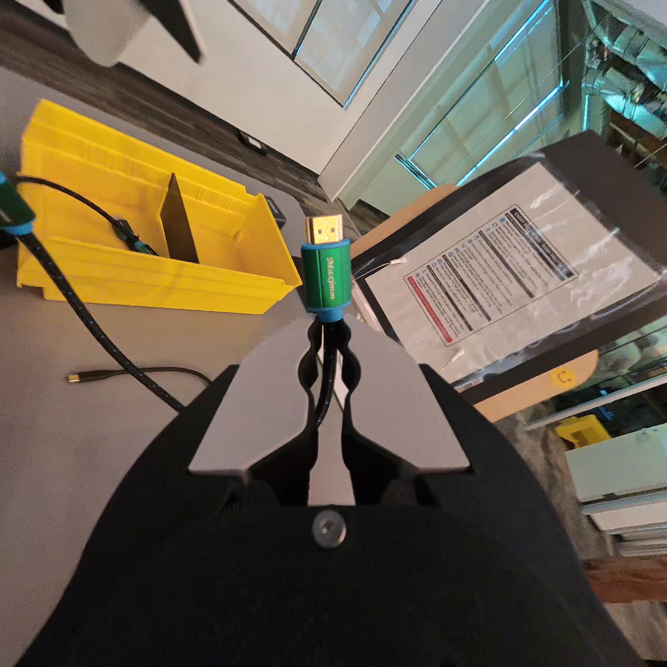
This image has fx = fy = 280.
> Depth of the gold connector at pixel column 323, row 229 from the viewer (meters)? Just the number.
0.105
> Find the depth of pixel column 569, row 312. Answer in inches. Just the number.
13.5
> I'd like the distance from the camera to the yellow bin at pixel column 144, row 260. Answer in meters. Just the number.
0.285
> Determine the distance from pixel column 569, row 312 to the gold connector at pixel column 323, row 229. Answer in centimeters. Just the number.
37.8
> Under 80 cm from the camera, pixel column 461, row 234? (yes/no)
Yes.
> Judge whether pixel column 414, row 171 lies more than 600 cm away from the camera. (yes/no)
No.
